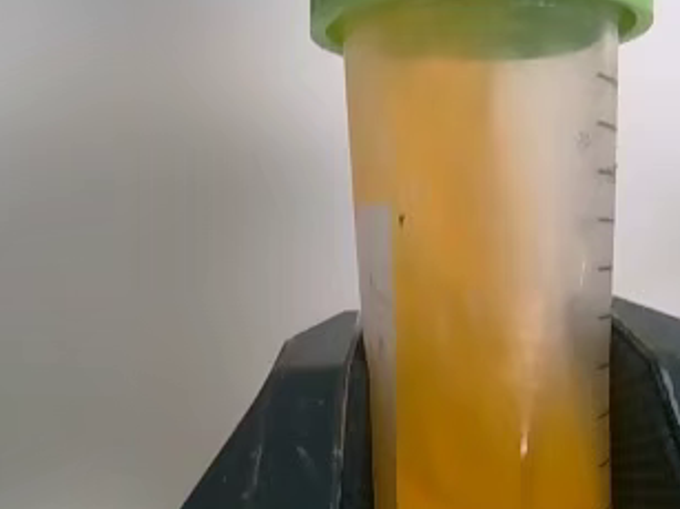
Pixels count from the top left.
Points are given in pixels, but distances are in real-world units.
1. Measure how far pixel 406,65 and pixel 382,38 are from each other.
0.4 cm
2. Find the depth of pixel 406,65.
7.6 cm
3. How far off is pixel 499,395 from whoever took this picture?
7.5 cm
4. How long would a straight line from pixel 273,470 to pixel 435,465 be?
1.7 cm
